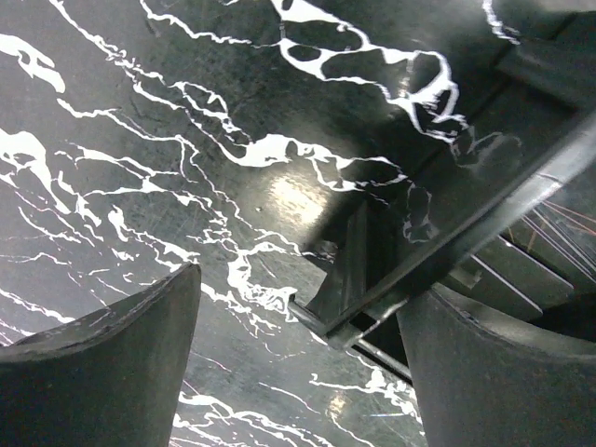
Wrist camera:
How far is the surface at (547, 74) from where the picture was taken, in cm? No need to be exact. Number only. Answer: 12
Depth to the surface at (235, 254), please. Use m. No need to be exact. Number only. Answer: 0.21
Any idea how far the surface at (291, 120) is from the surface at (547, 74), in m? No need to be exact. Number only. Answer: 0.10
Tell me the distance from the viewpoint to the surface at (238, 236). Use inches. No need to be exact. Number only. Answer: 8
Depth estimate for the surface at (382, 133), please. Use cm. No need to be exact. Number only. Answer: 17
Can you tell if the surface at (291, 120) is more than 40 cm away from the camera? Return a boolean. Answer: false
